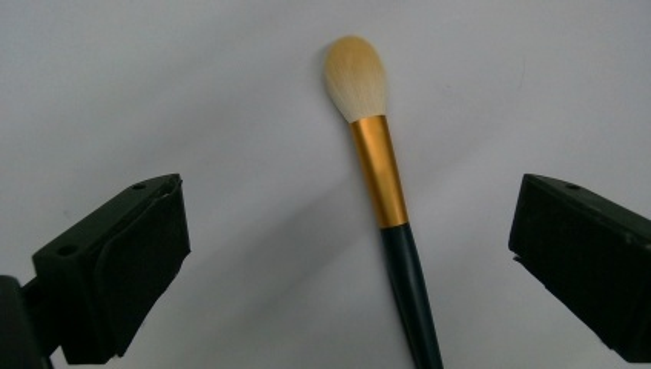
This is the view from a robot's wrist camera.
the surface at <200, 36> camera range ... 5.5 inches
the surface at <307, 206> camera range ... 5.6 inches
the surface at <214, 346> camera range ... 5.2 inches
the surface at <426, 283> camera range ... 5.7 inches
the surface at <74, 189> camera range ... 5.1 inches
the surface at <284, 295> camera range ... 5.4 inches
